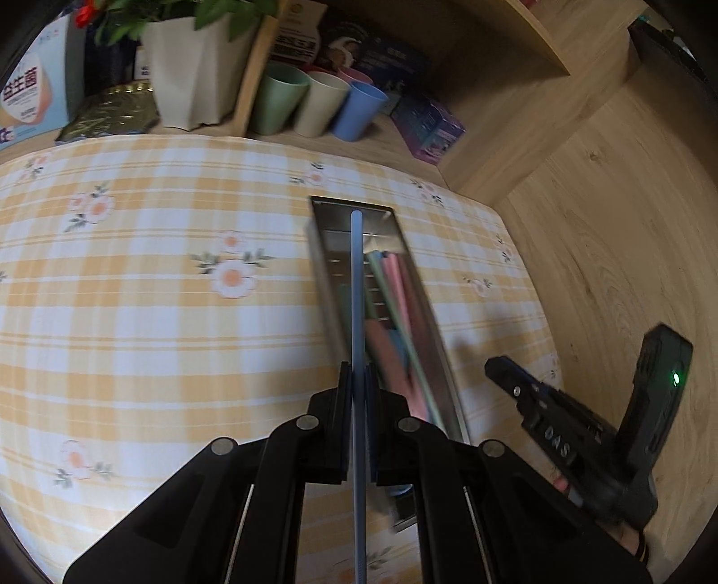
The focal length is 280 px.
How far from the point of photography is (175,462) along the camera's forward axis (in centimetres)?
13.4

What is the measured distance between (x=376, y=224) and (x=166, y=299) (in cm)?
22.1

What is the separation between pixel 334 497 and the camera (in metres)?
0.170

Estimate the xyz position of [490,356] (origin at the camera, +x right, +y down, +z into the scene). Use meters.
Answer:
(0.169, 0.073, 0.314)

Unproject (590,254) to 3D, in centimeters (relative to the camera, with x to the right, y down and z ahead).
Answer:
(41.9, -7.9, 35.8)

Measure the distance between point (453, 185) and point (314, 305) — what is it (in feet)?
1.399

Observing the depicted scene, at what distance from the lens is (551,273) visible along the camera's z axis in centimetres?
43.4

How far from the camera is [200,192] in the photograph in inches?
9.25

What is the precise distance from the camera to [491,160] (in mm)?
424

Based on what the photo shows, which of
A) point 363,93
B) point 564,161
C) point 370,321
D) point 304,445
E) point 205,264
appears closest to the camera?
point 304,445

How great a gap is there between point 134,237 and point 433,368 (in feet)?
0.967

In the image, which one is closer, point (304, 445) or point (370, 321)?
point (304, 445)

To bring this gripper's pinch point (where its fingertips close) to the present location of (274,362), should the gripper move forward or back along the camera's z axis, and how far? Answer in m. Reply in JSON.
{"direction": "forward", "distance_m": 0.071}

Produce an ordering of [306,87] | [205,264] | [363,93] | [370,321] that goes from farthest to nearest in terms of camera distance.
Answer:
[363,93]
[306,87]
[370,321]
[205,264]

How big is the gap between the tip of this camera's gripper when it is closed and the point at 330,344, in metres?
0.096

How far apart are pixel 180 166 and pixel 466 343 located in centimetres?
38.8

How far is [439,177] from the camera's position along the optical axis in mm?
525

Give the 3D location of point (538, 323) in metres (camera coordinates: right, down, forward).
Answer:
(0.325, 0.045, 0.415)

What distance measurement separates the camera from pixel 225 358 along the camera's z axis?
185 millimetres

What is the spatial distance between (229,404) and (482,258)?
39.9 cm

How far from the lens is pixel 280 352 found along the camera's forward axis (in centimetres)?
20.7

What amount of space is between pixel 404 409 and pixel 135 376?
0.185 metres

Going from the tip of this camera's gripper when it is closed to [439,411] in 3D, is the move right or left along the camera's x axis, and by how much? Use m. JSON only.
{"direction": "right", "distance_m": 0.070}

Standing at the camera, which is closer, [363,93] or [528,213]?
[363,93]

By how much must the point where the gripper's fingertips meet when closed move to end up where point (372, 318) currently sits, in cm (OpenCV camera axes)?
(1.5, -1.7, 11.9)

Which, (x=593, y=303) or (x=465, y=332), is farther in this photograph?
(x=593, y=303)

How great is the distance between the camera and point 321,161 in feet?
1.107
